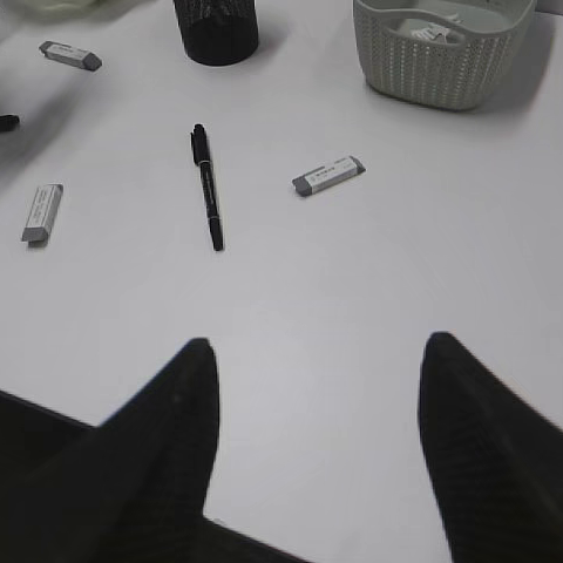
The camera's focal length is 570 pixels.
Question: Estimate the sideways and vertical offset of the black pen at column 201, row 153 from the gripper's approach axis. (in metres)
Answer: left by 0.095, then down by 0.047

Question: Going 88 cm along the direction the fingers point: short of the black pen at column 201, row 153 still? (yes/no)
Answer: No

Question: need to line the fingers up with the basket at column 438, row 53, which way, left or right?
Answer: right

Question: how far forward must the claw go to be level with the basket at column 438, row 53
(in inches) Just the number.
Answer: 15.8

